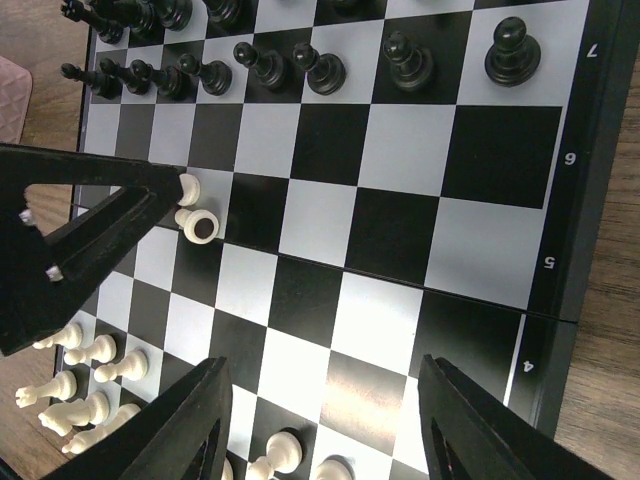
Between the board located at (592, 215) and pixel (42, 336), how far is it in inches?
7.1
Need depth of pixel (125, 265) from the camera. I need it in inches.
8.7
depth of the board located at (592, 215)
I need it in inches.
4.5
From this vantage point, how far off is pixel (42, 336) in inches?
5.2
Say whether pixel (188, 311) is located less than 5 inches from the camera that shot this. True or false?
false
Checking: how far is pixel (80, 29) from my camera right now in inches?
10.9
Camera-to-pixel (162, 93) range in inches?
7.9
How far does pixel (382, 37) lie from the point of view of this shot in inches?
5.7
